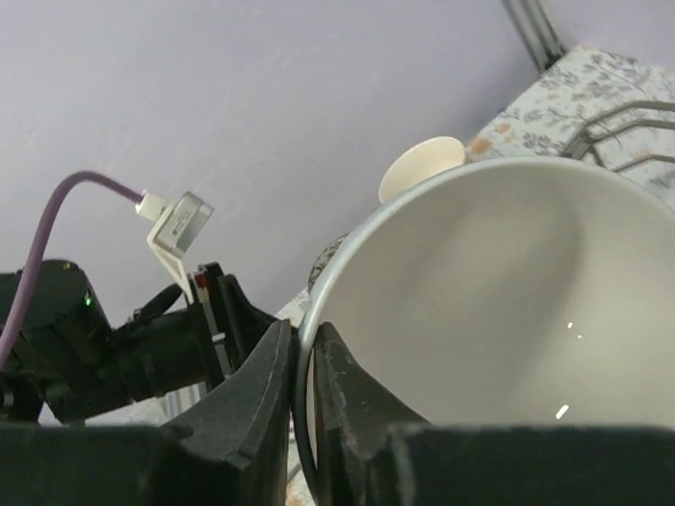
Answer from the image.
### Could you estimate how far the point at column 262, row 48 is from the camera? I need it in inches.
Roughly 26.1 in.

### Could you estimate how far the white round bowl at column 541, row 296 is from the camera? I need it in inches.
Roughly 7.1 in.

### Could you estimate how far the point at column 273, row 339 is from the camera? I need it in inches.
Roughly 4.8 in.

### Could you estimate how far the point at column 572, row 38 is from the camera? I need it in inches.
Roughly 29.4 in.

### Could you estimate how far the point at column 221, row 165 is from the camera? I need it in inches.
Roughly 28.5 in.

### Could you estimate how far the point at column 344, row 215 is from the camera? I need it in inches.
Roughly 32.7 in.

